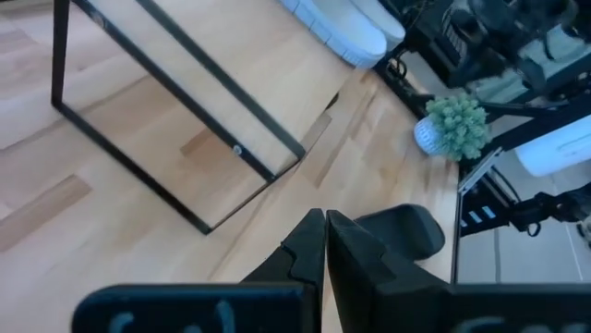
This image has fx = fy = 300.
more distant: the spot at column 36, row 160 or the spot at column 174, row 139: the spot at column 174, row 139
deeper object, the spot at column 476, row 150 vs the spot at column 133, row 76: the spot at column 476, row 150
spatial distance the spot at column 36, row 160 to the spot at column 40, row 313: 13 centimetres
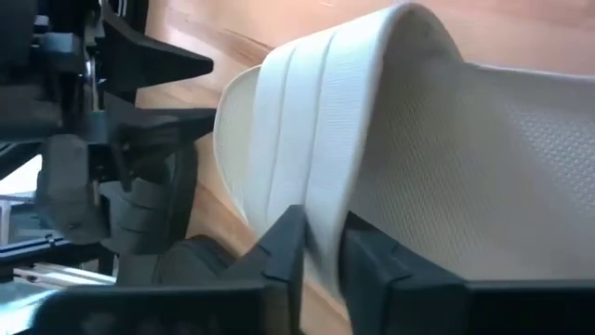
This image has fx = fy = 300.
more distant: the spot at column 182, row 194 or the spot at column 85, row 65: the spot at column 182, row 194
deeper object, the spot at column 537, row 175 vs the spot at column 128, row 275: the spot at column 128, row 275
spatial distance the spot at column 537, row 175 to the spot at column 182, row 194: 26 centimetres
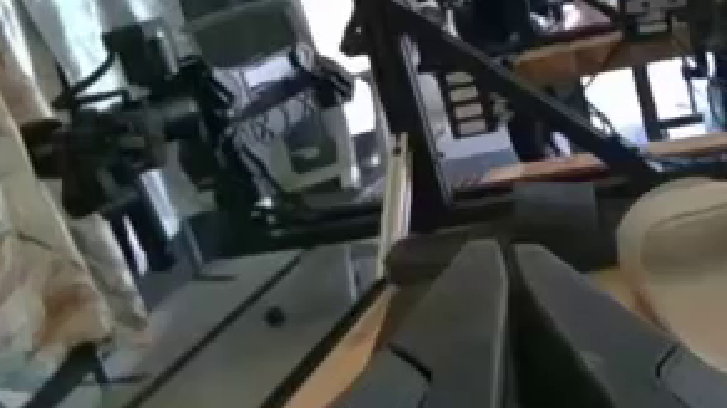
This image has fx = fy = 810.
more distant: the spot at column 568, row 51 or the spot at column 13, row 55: the spot at column 13, row 55
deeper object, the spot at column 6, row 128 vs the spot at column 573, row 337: the spot at column 6, row 128
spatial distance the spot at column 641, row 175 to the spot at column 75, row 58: 262 centimetres
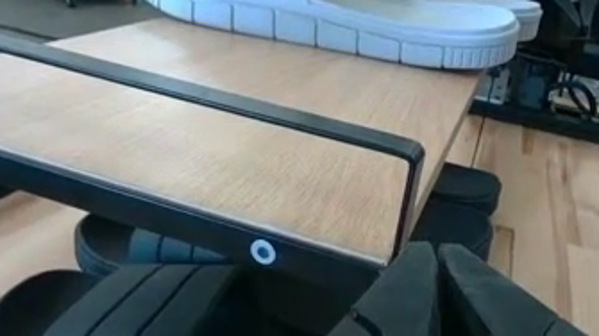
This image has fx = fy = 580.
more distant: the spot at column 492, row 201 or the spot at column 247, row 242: the spot at column 492, row 201
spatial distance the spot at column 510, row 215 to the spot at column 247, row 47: 28 centimetres
